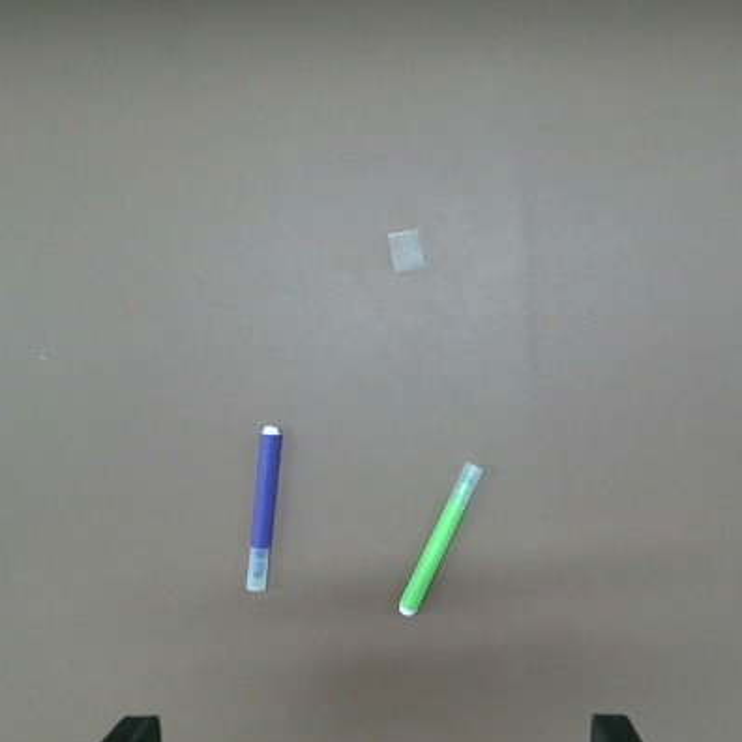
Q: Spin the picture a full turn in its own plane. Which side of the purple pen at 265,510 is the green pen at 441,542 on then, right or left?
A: right
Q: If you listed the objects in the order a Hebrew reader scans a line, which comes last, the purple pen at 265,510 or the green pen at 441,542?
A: the purple pen
